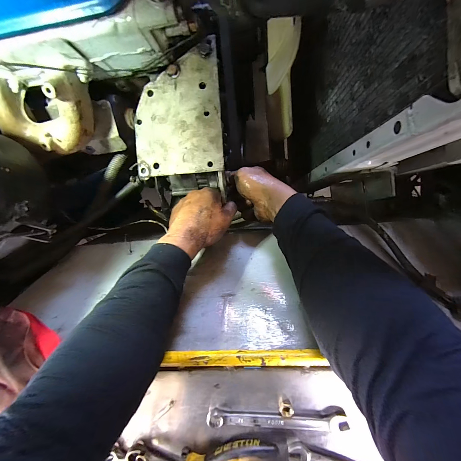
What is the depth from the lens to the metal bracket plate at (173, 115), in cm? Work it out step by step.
Edges: (208, 36), (217, 170)
Actual span across the line of sight ≈ 21.3 cm
Apparent span = √((217 - 208)² + (170 - 36)²) = 134 px
Focal length ≈ 230 px
Distance from the camera = focal length · actual span / apparent span = 230 · 21.3 / 134 = 36.6 cm
